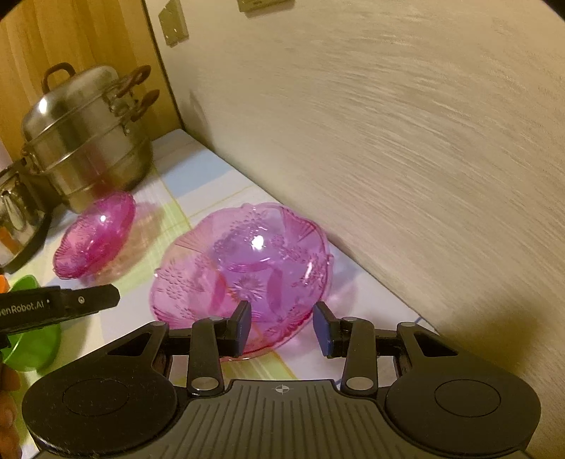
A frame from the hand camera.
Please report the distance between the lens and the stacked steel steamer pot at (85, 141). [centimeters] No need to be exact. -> 36
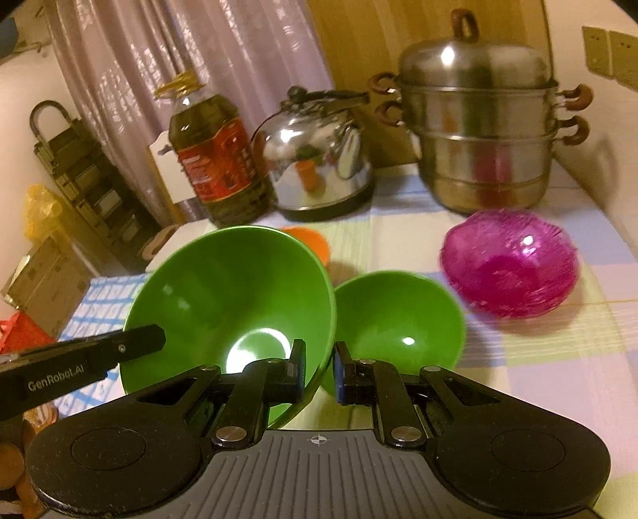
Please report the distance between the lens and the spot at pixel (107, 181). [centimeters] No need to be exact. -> 182
